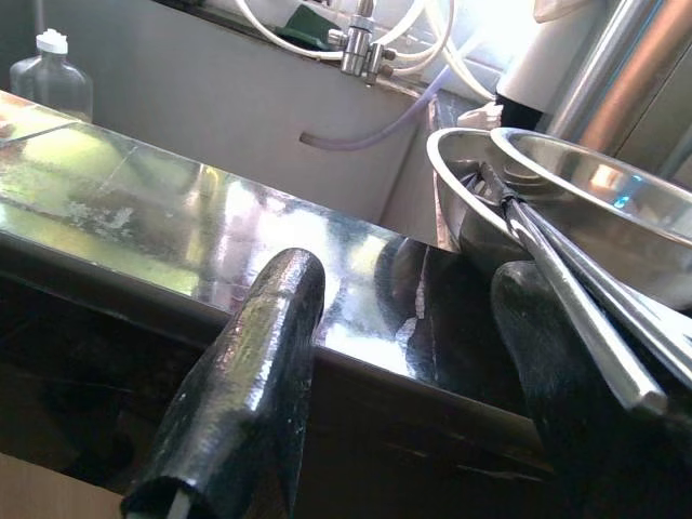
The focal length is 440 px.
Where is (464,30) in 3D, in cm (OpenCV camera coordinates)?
(14.7, -27.5, 52.6)

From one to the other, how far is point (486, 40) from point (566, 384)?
22.43 inches

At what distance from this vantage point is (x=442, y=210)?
0.579ft

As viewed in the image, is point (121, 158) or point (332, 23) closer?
point (121, 158)

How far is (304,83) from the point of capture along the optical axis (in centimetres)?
56.1

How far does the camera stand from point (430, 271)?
0.518ft

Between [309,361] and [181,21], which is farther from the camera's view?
[181,21]

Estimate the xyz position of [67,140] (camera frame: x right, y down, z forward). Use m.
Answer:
(-0.107, -0.044, 0.165)

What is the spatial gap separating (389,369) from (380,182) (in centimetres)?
50.8

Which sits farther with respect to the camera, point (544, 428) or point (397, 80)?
point (397, 80)

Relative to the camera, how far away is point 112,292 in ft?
0.365

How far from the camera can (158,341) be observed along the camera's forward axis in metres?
0.115

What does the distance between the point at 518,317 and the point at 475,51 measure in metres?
0.549

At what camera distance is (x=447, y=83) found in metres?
0.524

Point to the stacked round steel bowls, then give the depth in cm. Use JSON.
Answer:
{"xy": [584, 207], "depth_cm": 15.5}

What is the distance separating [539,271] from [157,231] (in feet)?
0.341

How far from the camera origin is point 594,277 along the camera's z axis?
0.245 ft

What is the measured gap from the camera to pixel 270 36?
513 mm
